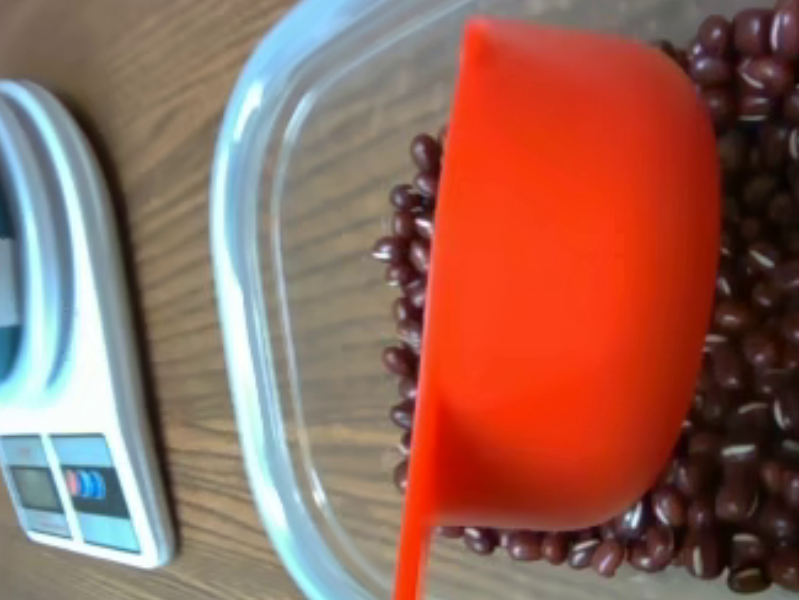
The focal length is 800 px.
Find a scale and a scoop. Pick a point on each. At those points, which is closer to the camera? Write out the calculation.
Scale: pixel (67, 409), depth: about 35.3 cm
Scoop: pixel (576, 244), depth: about 9.1 cm
Compare the depths: 9.1 < 35.3
Closer: scoop
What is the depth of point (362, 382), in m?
0.246
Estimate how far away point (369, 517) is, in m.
0.255
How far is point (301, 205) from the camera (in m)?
0.254
